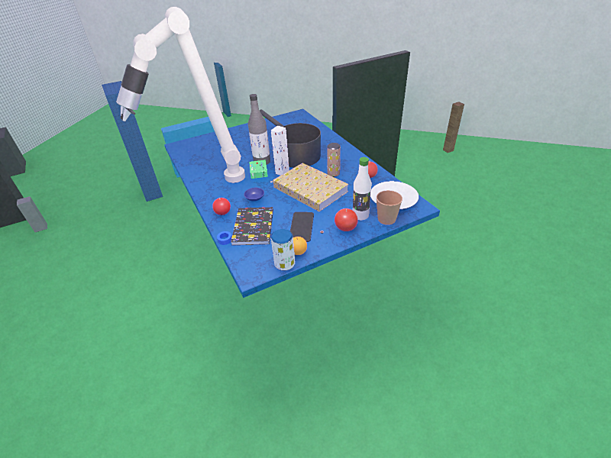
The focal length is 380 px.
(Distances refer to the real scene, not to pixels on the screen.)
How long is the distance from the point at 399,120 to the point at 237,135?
4.473 ft

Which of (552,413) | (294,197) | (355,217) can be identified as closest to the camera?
(355,217)

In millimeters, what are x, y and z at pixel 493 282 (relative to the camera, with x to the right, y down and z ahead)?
(1144, 323, 2336)

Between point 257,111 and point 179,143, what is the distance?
0.545 meters

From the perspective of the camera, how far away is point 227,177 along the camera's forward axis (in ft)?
5.204

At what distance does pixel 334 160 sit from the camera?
1.546 meters

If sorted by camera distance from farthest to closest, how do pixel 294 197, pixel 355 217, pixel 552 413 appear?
pixel 552 413 → pixel 294 197 → pixel 355 217

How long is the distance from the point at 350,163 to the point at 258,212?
50.5 cm

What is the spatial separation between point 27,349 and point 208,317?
98.7 centimetres

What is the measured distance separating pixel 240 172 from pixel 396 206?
66.6 centimetres

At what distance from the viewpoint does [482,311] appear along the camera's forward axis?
2.179m

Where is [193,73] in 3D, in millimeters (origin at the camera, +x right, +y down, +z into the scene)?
(-379, -527, 1303)

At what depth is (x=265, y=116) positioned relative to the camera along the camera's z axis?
1.778 meters

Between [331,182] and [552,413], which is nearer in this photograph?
[331,182]

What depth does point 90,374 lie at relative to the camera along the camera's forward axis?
198.6 centimetres

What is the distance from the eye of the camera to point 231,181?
1.590 m

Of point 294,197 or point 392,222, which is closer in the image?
point 392,222

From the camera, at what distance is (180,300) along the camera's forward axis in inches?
91.90

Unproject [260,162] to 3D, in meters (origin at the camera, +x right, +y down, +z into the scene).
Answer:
(-0.196, -0.284, 1.655)

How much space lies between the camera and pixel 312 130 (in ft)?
5.690

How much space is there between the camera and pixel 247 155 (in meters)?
1.769

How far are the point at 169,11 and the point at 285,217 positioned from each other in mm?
749

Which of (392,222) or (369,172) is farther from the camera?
(369,172)
